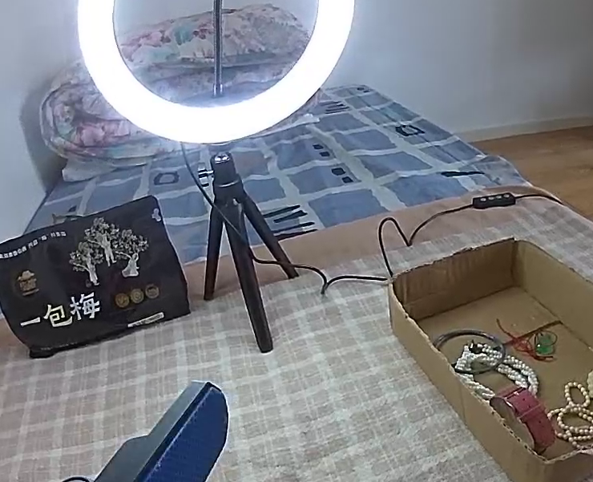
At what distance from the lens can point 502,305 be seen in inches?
19.46

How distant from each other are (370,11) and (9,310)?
4.979 ft

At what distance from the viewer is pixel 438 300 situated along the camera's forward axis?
50.1 cm

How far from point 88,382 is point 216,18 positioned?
1.296 feet

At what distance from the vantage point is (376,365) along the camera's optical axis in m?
0.463

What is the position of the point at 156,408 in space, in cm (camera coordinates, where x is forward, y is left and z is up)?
(45.6, 14.5, -16.0)

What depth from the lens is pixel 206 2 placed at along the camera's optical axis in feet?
4.776

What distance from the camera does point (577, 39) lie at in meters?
1.762

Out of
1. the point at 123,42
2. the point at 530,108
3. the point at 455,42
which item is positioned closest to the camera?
the point at 123,42

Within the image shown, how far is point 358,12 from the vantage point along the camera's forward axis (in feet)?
5.252

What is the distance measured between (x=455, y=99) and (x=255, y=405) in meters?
1.675

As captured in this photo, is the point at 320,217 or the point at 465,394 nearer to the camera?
the point at 465,394

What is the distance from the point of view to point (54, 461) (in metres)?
0.405

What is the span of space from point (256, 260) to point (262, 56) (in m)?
0.651

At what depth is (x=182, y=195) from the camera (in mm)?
965

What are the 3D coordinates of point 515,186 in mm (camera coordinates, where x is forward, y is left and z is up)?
(758, -359, 93)

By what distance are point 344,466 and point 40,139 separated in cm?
117.3

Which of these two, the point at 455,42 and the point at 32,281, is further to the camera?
the point at 455,42

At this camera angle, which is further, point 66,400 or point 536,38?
point 536,38

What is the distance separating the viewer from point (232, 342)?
533 millimetres

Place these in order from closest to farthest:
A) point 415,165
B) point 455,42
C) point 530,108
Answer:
1. point 415,165
2. point 455,42
3. point 530,108

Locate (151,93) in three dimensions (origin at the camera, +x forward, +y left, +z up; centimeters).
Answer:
(44.1, 14.2, 13.6)

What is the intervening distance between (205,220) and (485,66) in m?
1.441
